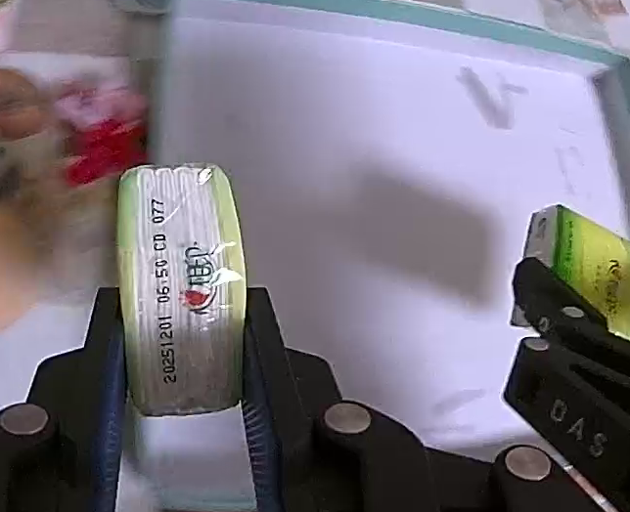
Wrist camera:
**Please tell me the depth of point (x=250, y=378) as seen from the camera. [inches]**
4.0 in

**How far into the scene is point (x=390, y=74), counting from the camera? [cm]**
30.7 cm

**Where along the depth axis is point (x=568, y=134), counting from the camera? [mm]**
338 mm

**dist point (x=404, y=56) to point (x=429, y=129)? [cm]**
4.5 cm

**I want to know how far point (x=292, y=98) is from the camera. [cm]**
28.4 cm

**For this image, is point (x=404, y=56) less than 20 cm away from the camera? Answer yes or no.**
no

